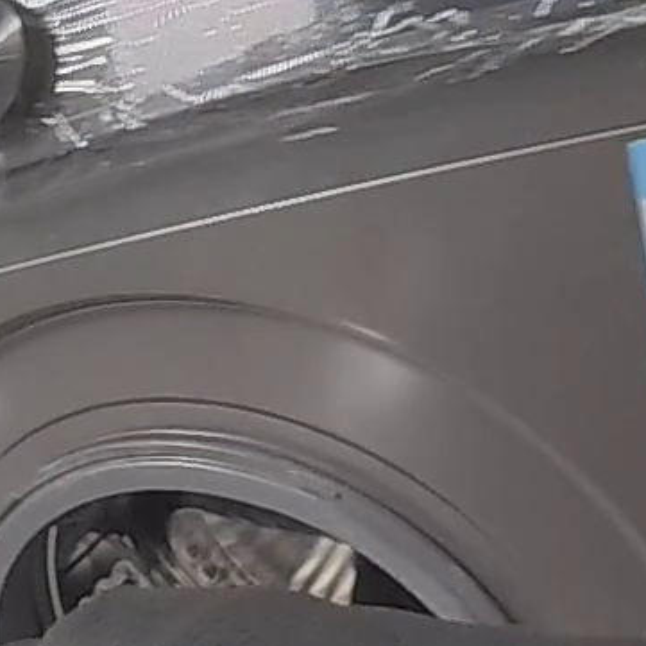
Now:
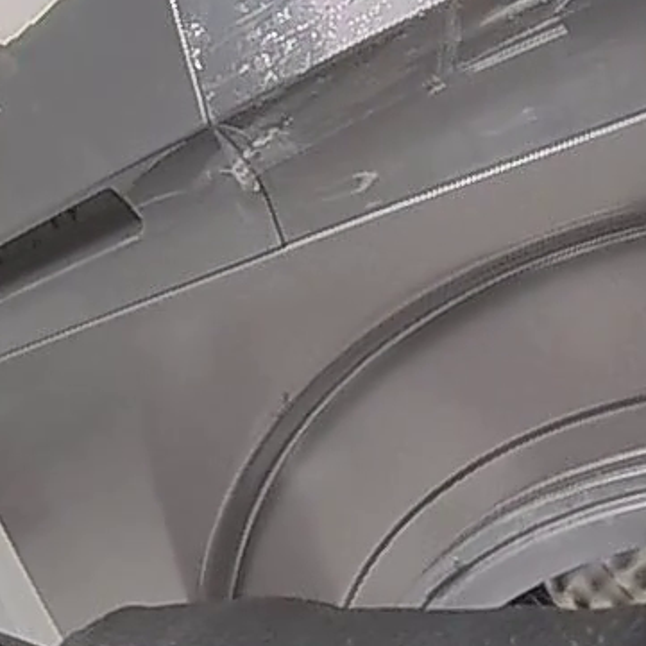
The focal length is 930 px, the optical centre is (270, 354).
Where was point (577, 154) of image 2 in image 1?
[67, 263]
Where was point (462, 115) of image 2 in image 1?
[10, 232]
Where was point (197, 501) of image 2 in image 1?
out of view
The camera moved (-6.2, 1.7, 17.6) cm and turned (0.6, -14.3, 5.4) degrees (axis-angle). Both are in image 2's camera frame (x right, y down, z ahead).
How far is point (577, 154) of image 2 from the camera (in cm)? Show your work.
In image 1: (67, 263)
Lens distortion: too large to triangulate
Depth by eye ~ 20.7 cm
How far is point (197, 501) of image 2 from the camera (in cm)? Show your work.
In image 1: out of view, so can't triangulate
Depth by eye ~ 33.0 cm
